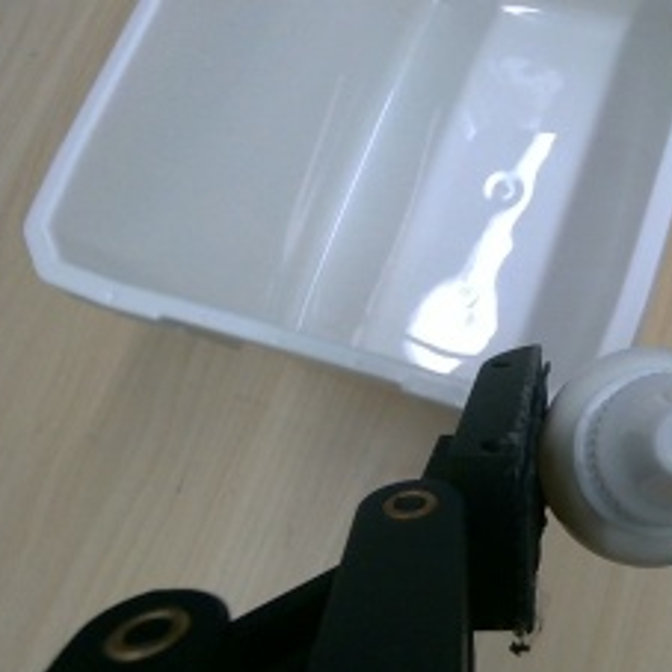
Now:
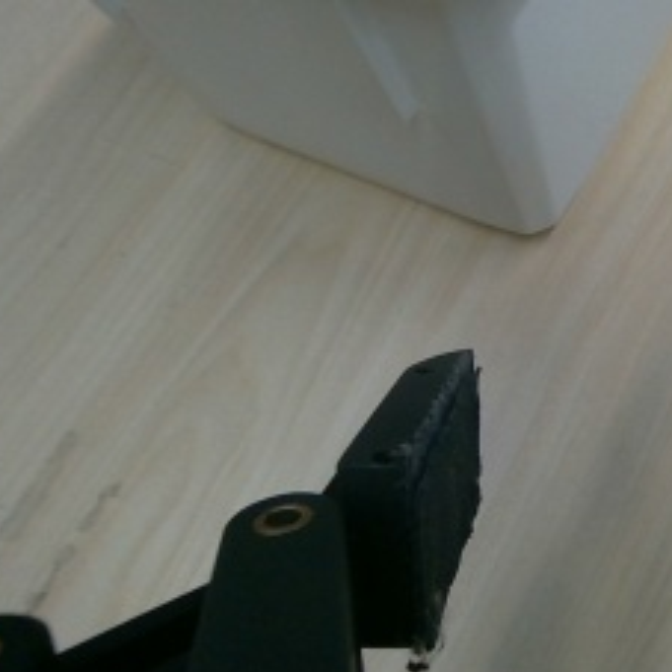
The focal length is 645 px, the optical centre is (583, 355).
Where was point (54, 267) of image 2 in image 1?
[176, 510]
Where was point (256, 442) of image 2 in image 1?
hidden
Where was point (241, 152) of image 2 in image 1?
[315, 386]
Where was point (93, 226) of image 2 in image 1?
[200, 468]
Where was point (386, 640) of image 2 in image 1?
on the gripper
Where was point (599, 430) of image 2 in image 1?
[658, 592]
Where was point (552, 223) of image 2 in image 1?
hidden
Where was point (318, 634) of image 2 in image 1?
on the gripper
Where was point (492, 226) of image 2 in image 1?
hidden
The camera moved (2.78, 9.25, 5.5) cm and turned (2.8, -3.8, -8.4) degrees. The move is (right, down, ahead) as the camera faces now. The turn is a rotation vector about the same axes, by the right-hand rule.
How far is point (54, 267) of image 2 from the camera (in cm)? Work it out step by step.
Same point in image 1: (176, 510)
Lens distortion: small
Corrected for the turn = (176, 510) rotated by (-2.8, 3.8, 8.4) degrees = (210, 480)
Disparity in y = 480 - 267 = 213 px
Pixels from centre = 480 - 355 = 125 px
Depth = (focal length * move down - pixels from centre * move ahead) / disparity = (645 * 9.25 - 125 * 5.5) / 213 = (5966.25 - 687.5) / 213 = 5278.75 / 213 = 24.8 cm
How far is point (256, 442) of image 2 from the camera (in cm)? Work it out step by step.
Same point in image 1: hidden, so can't triangulate
Estimated depth ~ 21.6 cm
